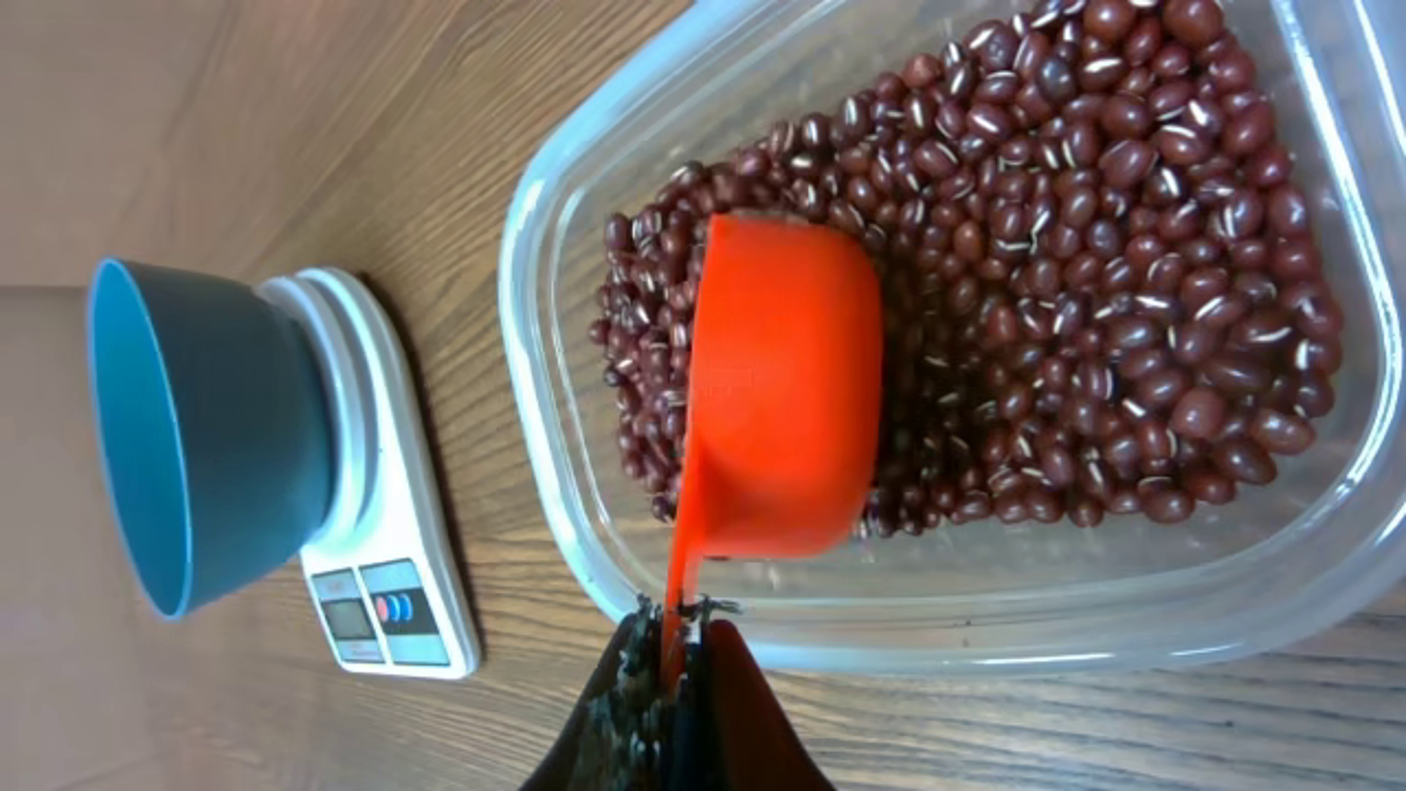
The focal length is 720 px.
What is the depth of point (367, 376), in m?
0.333
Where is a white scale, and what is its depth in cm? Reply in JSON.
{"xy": [378, 559], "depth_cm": 35.7}
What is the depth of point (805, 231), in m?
0.128
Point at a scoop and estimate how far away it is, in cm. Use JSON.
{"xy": [787, 319], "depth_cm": 11.4}
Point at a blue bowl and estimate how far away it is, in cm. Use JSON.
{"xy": [203, 370], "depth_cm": 28.0}
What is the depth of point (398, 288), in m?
0.358
